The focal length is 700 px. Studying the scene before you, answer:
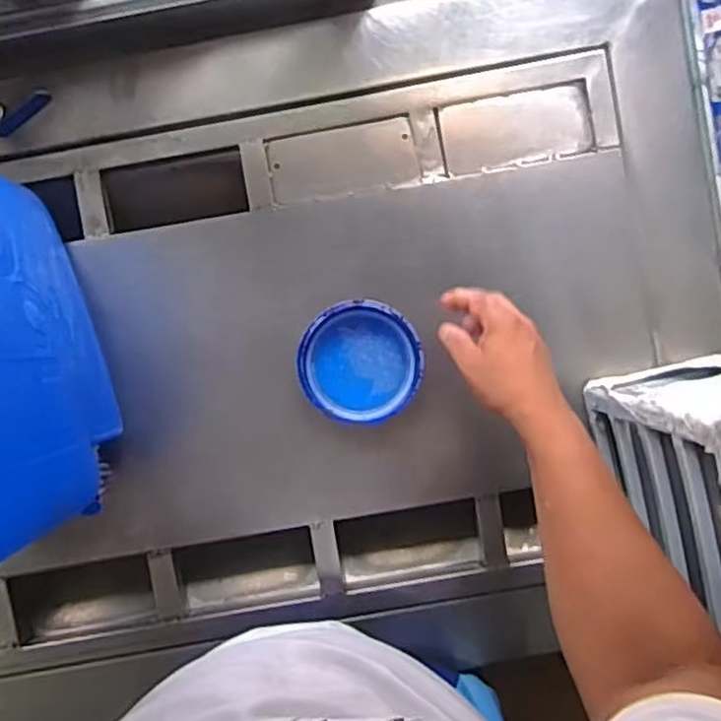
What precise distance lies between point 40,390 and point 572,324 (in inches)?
20.57

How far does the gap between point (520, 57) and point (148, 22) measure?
381mm

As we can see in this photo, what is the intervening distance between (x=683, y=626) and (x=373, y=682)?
0.639 feet

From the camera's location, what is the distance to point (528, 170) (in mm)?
740

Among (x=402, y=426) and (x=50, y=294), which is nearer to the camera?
(x=50, y=294)

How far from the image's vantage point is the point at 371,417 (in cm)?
72.8

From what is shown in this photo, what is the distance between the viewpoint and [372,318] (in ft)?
2.40

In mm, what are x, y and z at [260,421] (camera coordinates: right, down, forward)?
(-108, 65, 761)

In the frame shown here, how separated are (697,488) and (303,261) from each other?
0.43 metres

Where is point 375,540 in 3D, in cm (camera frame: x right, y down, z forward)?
(1.7, 20.3, 79.6)

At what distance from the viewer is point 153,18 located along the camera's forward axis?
70.6cm

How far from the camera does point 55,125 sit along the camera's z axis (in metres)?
0.73

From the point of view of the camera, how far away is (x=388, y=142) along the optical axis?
73.6 cm

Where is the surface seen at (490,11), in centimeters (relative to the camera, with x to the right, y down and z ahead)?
(13.4, -36.1, 72.9)

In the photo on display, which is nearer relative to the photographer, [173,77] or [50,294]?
[50,294]

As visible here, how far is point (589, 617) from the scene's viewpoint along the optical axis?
47.1 cm

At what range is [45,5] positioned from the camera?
67.0 cm

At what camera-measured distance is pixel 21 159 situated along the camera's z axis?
736 millimetres

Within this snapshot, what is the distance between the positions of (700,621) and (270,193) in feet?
1.78

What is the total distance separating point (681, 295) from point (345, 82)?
1.371 feet

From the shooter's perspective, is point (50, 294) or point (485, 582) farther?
point (485, 582)
